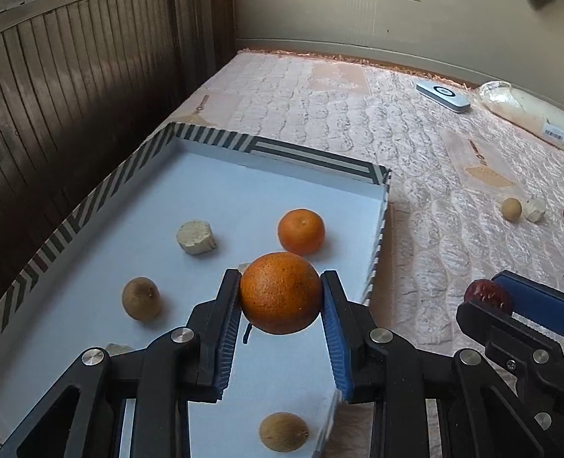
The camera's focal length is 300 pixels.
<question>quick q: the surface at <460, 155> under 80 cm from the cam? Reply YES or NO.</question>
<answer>YES</answer>
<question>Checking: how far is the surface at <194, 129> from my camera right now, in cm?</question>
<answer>28 cm</answer>
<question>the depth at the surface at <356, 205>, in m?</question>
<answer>0.26 m</answer>
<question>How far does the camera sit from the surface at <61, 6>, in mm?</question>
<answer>214 mm</answer>
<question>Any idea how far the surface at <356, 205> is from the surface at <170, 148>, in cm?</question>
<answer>20 cm</answer>
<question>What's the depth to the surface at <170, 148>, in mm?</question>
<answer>295 mm</answer>
